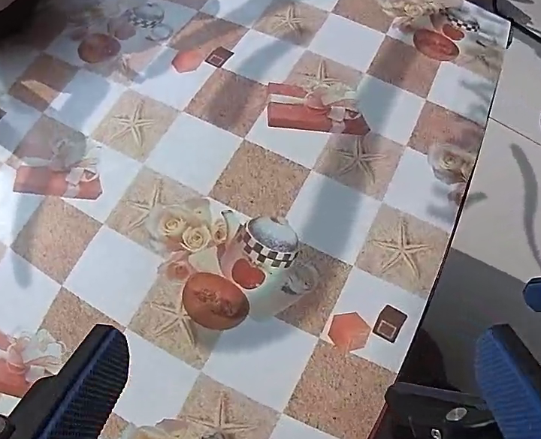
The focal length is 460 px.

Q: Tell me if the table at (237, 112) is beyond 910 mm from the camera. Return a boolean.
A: false
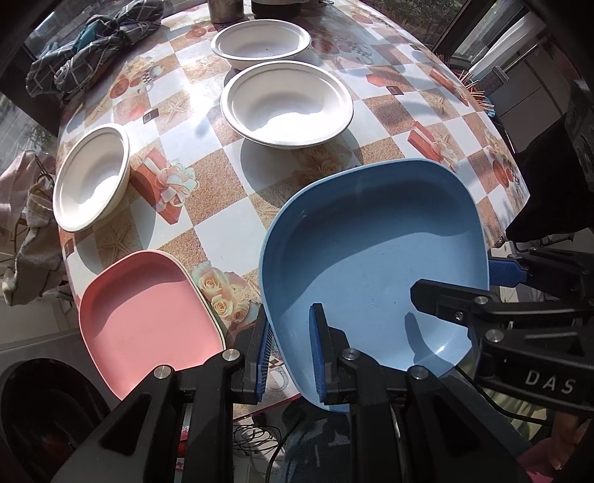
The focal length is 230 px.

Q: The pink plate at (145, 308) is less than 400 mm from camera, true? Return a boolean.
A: true
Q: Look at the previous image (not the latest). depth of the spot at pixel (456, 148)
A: 398 mm
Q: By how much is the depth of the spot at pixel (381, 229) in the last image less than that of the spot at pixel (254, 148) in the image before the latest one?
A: 261 mm
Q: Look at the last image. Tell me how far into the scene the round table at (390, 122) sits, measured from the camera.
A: 240 mm
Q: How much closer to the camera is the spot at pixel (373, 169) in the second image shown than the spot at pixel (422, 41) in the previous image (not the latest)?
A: 334 mm
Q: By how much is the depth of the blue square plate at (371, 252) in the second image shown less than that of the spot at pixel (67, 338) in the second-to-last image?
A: 192 mm
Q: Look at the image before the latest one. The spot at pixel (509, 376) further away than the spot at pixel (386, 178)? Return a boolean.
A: false
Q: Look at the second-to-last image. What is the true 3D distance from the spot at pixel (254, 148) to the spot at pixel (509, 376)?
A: 325 mm
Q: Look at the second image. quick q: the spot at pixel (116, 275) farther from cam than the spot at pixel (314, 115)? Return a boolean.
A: false
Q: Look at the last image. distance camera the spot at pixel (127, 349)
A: 171 mm
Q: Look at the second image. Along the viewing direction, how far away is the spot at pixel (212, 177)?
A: 214 mm
